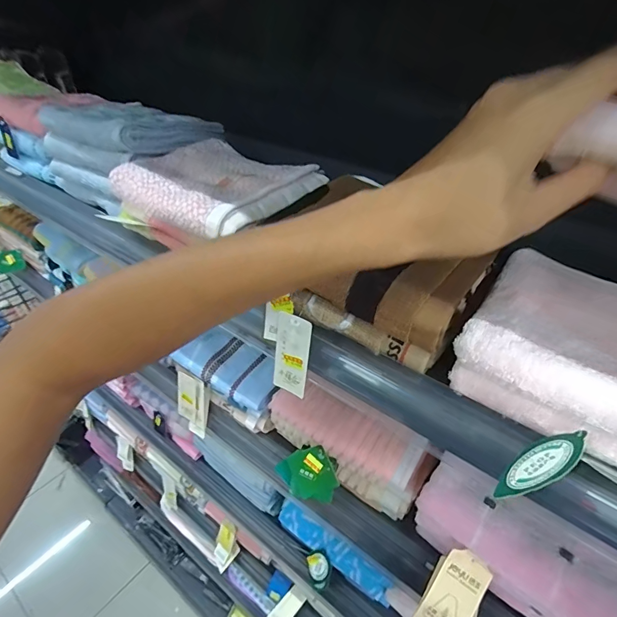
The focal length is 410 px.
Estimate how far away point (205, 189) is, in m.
0.43
